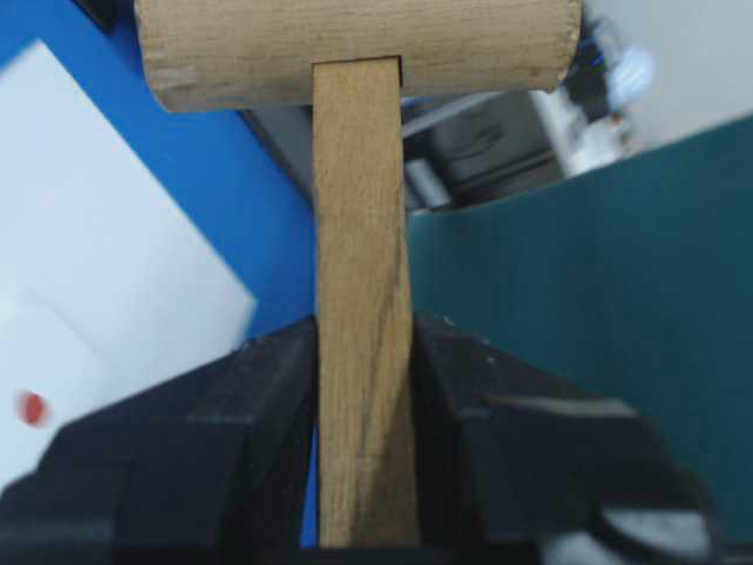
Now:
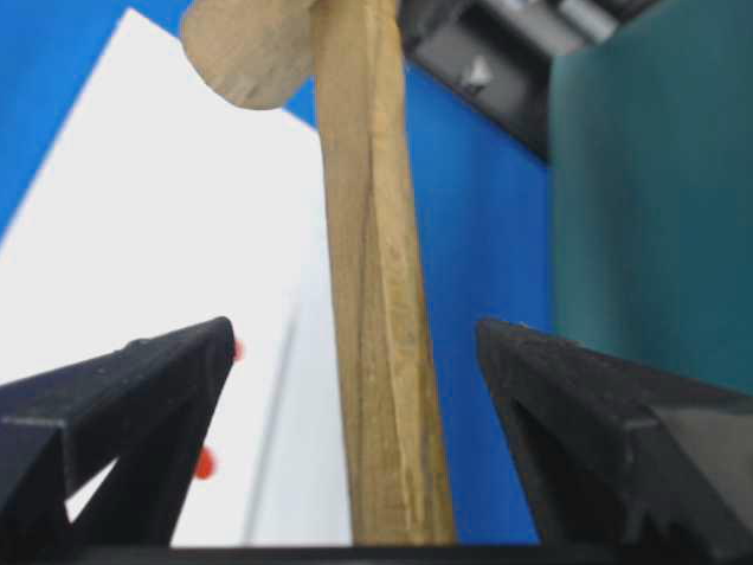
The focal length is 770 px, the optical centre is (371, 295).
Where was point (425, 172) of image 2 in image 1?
[271, 288]
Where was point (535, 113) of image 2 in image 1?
hidden
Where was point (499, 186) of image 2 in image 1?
hidden
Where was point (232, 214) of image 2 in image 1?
[80, 273]
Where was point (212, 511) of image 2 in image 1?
out of view
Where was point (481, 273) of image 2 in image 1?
hidden
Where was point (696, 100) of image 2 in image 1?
[522, 298]
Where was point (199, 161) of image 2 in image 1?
[61, 209]
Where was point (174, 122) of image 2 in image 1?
[47, 162]
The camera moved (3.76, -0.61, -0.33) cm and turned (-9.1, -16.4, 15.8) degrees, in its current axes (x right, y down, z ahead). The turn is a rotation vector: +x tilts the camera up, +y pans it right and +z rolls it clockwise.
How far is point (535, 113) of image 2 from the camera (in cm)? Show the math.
Same point in image 1: hidden, so can't triangulate
Depth by eye ~ 70.4 cm
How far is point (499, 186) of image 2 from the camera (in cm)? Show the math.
Same point in image 1: hidden, so can't triangulate
Depth by eye ~ 62.6 cm
